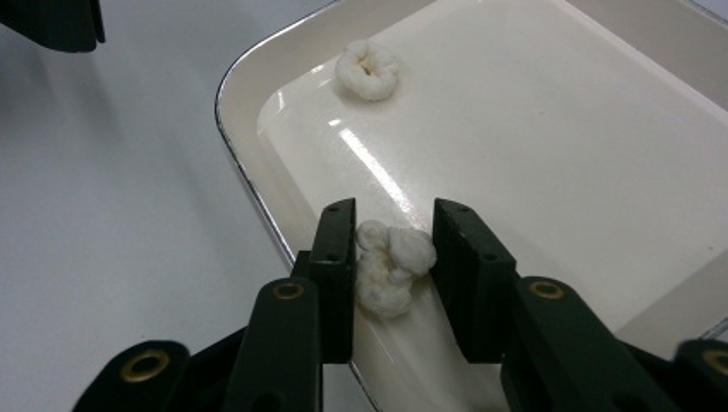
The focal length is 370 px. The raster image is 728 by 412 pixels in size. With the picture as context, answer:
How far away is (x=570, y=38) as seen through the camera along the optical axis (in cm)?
14.1

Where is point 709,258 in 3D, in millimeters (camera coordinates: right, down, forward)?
(94, 14, 101)

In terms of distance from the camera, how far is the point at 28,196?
0.145 m

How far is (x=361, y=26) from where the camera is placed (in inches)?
5.89

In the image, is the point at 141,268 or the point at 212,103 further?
the point at 212,103

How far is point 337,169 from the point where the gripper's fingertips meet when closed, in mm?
32

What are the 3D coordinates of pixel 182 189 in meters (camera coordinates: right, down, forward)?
(-0.067, -0.006, 0.137)

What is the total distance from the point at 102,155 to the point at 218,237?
68 mm

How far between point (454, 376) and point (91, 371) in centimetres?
10.8

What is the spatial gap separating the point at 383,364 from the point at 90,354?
0.301 ft

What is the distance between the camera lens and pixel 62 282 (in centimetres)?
12.7

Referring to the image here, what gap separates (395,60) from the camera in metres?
0.137

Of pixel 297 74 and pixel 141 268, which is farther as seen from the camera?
pixel 297 74

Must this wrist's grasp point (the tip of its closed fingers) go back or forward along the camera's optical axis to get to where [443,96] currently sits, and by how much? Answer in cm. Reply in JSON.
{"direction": "forward", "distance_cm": 2.5}

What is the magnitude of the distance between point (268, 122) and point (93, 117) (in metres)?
0.081

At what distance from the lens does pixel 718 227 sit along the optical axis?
0.105 metres

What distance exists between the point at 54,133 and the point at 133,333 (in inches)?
3.99

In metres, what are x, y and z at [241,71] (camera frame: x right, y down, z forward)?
(-0.044, -0.049, 0.135)

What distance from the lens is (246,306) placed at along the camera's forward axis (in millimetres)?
116

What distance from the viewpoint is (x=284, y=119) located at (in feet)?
0.469

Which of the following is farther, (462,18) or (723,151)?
(462,18)

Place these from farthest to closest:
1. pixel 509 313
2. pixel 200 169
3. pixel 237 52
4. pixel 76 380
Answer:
pixel 237 52 > pixel 200 169 > pixel 76 380 > pixel 509 313

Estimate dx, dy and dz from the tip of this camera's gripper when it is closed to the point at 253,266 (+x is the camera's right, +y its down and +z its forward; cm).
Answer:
(-4.4, 1.3, 0.8)

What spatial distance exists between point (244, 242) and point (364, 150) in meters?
0.052

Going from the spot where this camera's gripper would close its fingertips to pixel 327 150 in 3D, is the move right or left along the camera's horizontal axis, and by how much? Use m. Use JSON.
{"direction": "left", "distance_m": 0.022}

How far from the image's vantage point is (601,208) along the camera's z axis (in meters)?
0.112

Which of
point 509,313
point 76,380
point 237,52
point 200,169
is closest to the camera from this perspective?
point 509,313
